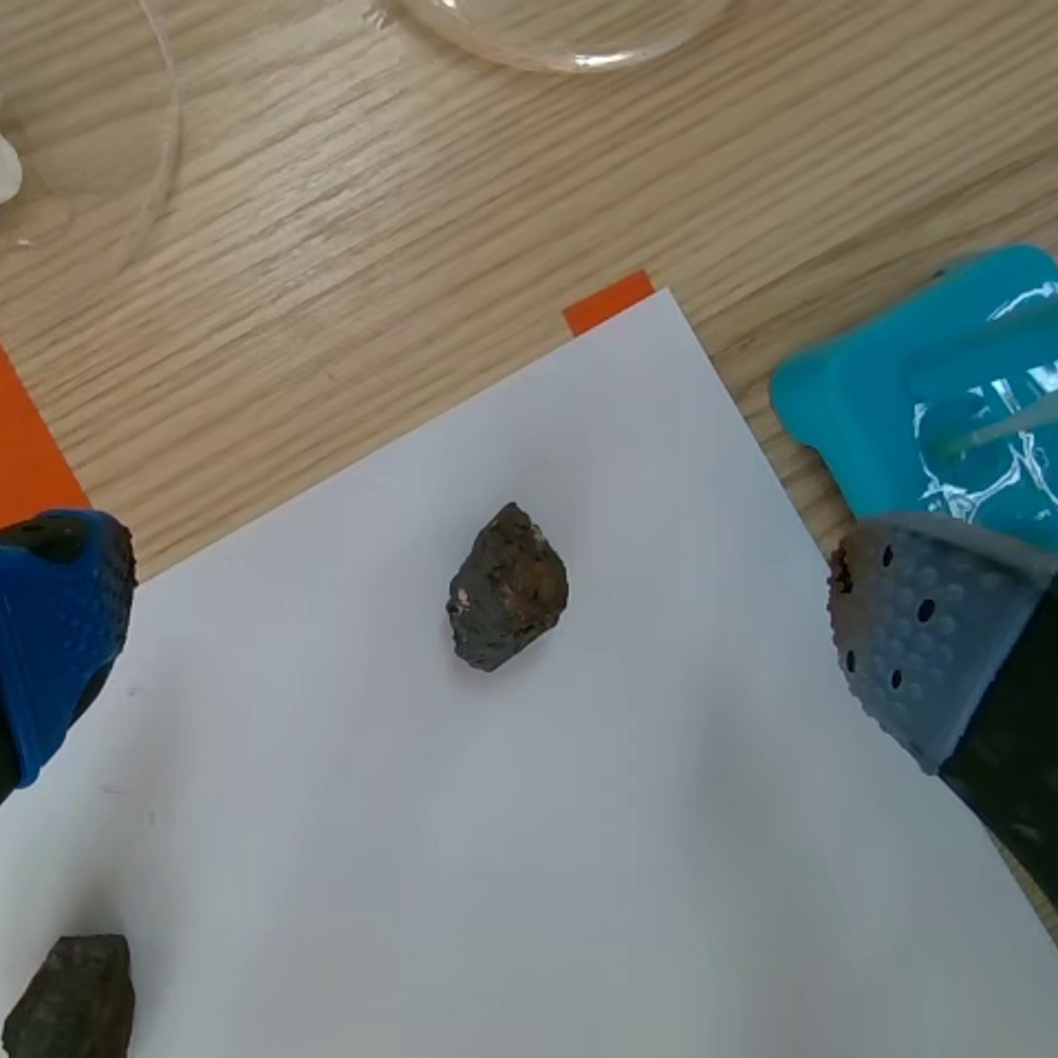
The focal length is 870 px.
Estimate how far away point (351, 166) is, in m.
0.169
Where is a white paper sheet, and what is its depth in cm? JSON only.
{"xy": [620, 884], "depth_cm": 16.3}
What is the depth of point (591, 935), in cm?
16.2
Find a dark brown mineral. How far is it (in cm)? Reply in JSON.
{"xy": [508, 583], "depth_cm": 13.9}
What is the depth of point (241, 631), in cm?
16.0
